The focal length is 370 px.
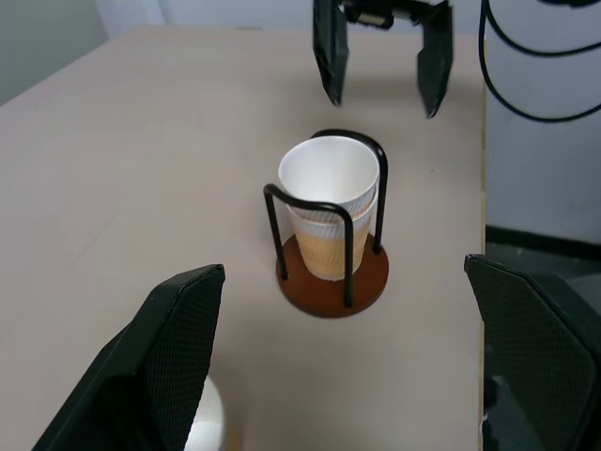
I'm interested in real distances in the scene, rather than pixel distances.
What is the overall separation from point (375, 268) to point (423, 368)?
89mm

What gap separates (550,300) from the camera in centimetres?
7.1

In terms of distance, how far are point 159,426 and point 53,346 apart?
308 mm

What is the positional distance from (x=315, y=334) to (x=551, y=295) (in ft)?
0.781

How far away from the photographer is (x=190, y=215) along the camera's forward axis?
39.1 cm

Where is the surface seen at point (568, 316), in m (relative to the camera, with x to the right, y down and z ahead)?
(0.048, 0.016, 0.066)

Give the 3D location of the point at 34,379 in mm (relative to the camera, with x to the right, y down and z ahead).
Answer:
(-211, 121, 289)

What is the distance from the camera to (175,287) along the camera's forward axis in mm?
79

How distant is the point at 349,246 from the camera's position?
0.260 meters

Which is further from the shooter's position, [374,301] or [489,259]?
[374,301]

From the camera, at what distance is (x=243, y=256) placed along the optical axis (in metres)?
0.350

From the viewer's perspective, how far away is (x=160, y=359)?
0.066 meters

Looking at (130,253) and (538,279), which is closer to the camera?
(538,279)

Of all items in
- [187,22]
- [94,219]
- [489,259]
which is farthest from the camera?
[187,22]

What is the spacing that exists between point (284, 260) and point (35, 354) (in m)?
0.220

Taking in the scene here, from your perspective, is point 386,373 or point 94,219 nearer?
point 386,373

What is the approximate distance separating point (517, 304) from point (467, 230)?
0.294m

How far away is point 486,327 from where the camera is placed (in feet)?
0.311

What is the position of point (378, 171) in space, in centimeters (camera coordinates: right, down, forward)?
(5.2, -3.7, 24.8)

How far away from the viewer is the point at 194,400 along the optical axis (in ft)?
0.265

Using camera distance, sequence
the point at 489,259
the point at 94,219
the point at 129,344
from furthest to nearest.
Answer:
the point at 94,219 → the point at 489,259 → the point at 129,344

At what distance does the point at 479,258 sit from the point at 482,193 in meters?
0.317

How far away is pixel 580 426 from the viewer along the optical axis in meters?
0.063
